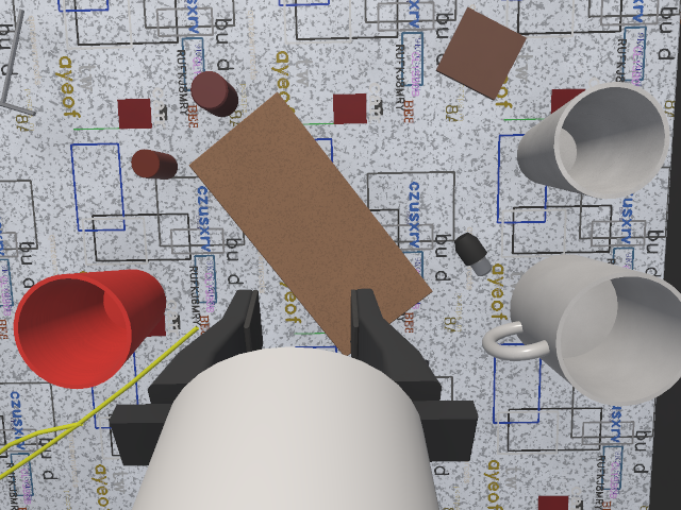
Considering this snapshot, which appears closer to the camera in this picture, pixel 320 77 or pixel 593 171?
pixel 593 171

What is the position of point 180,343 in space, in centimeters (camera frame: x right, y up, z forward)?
(-13.4, -7.4, 41.0)

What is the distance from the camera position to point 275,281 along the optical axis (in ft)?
1.331

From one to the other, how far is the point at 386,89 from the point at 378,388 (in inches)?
12.84

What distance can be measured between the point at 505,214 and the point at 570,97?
0.103 m

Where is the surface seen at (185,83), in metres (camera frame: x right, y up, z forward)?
(-0.122, 0.136, 0.387)

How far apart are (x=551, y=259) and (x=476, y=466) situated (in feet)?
0.624

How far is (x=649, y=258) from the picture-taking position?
40.0 centimetres

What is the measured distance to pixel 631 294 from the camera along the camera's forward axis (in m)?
0.375

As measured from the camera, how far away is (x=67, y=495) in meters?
0.432

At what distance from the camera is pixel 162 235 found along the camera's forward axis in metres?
0.402

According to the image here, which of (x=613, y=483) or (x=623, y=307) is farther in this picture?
(x=613, y=483)

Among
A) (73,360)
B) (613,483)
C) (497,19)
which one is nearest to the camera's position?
(73,360)

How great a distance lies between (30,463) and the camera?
0.429 meters

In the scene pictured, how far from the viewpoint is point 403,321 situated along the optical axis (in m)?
0.409

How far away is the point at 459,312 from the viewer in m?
0.407

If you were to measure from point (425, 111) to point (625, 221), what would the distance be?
0.608 ft

